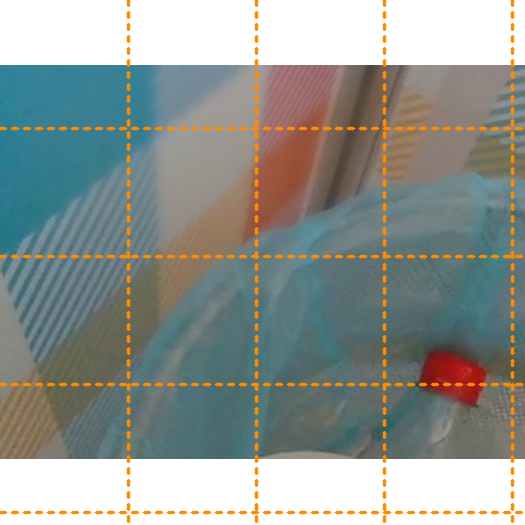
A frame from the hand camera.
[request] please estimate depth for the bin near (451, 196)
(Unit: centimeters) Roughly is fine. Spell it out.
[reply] twenty-four centimetres
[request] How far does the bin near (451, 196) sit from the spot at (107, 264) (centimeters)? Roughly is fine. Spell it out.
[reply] seventeen centimetres
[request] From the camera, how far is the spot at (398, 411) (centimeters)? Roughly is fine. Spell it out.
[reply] thirty-three centimetres
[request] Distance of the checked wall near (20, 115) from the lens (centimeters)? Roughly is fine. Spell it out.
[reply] twenty-two centimetres
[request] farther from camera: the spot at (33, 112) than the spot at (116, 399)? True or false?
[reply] false
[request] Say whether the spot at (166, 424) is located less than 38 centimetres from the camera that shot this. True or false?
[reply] true
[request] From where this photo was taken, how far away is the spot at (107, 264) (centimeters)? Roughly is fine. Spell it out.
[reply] thirty-three centimetres
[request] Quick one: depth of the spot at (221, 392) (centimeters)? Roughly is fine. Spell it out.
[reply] twenty-two centimetres
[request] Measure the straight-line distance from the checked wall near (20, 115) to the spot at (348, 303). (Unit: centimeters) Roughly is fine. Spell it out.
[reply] fourteen centimetres
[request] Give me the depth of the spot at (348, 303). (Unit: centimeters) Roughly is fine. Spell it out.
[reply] twenty-seven centimetres
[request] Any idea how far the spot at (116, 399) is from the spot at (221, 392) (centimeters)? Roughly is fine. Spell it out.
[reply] twenty-four centimetres
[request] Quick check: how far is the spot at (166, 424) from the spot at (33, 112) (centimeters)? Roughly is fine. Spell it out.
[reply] eleven centimetres
